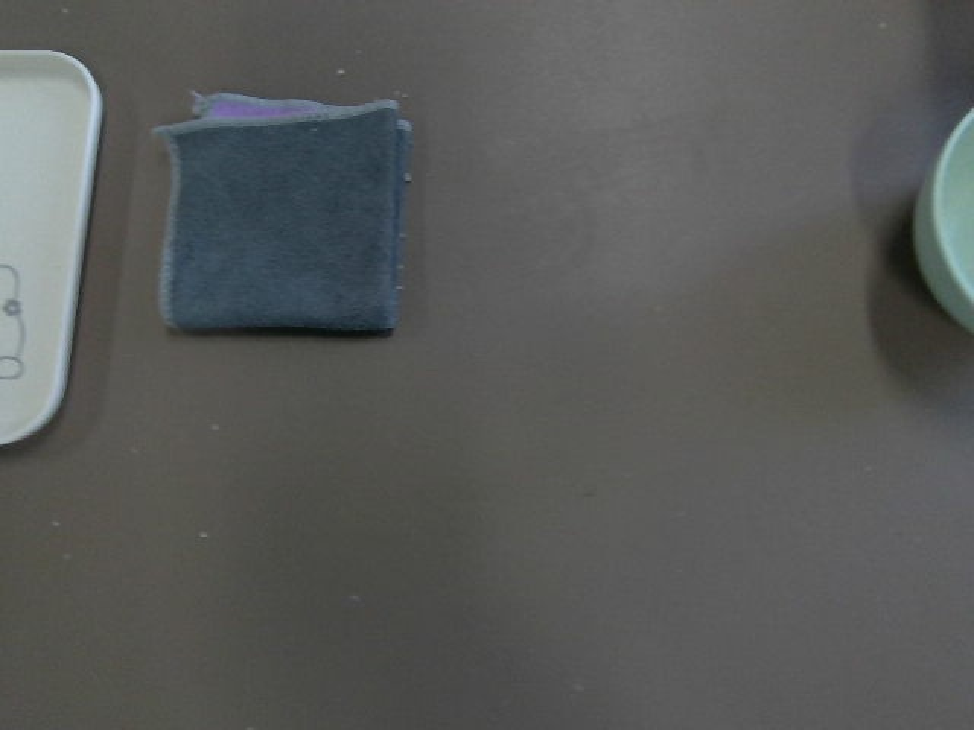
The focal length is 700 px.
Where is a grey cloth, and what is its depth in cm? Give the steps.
Pixel: (282, 236)
Edge pixels: (170, 211), (400, 213)
Apparent size = √((400 − 170)² + (213 − 211)²) = 230 px
Actual size ≈ 12.5 cm
Depth = focal length × actual size / apparent size = 700 × 12.5 / 230 = 38.0 cm
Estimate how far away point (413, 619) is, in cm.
35.3
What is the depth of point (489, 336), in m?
0.37
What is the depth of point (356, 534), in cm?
36.0
